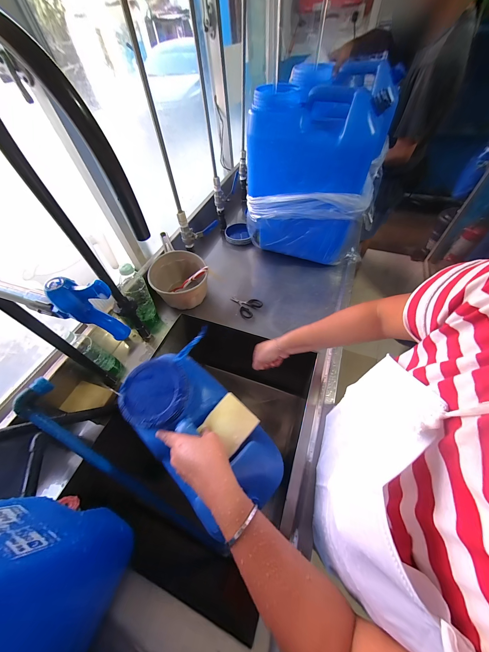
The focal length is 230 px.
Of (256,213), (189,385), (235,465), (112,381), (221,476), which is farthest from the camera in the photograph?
(256,213)

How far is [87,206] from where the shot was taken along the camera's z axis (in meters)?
0.518

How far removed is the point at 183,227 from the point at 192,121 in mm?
449

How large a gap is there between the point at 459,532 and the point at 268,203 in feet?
2.416

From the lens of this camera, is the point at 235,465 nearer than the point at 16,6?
Yes

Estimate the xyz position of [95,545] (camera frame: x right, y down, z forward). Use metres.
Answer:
(-0.206, 0.304, 0.311)

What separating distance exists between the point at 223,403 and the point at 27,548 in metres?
0.279

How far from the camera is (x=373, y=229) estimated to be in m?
1.384

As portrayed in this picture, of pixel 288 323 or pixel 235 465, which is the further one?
pixel 288 323

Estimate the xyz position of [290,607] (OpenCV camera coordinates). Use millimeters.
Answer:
(47, 290, 232)

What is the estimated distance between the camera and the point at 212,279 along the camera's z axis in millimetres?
796

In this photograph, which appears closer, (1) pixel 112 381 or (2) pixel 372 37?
(1) pixel 112 381

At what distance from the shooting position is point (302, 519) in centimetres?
46.8

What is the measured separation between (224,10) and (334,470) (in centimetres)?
216.9

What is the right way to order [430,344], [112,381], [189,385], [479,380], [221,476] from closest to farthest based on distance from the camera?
[479,380] → [430,344] → [221,476] → [189,385] → [112,381]

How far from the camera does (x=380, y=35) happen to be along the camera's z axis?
91.7 cm

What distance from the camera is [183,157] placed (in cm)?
86.6

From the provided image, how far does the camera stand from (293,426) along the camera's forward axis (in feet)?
2.841

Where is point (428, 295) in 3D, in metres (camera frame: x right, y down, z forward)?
(0.231, -0.039, 0.282)

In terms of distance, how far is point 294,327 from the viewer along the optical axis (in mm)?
659

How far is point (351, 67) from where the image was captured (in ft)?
2.143

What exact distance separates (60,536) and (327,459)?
14.45 inches

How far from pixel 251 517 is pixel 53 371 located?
511 mm
